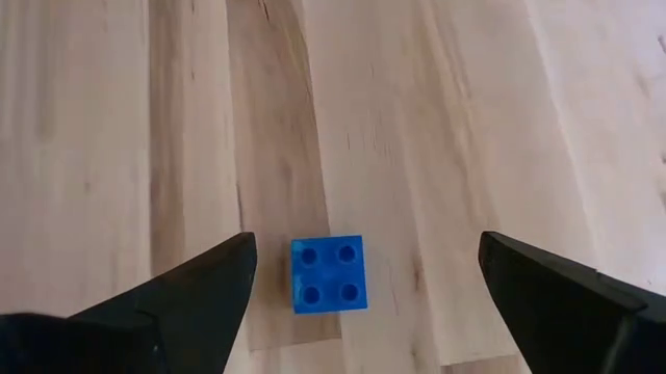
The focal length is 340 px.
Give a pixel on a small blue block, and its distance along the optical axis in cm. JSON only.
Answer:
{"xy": [328, 272], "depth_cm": 14.3}

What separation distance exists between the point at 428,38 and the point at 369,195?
100 millimetres

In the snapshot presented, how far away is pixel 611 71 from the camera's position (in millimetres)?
196

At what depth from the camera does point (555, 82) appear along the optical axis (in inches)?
7.60

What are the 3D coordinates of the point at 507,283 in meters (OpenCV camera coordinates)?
(0.045, 0.026, 0.091)

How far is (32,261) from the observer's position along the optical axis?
0.525ft

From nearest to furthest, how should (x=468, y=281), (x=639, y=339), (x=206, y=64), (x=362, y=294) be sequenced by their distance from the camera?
(x=639, y=339), (x=362, y=294), (x=468, y=281), (x=206, y=64)

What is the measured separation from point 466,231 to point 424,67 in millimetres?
94

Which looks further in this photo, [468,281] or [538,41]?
[538,41]

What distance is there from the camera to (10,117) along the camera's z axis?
176 mm

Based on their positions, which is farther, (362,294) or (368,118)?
(368,118)

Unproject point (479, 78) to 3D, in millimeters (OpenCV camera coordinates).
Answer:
(79, -62, 192)

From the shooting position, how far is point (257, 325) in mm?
158

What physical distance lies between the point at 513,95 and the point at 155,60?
0.660 feet

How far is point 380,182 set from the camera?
0.17 meters

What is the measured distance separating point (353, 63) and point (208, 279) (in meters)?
0.15

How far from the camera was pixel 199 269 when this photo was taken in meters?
0.08

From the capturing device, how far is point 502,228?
6.79 inches
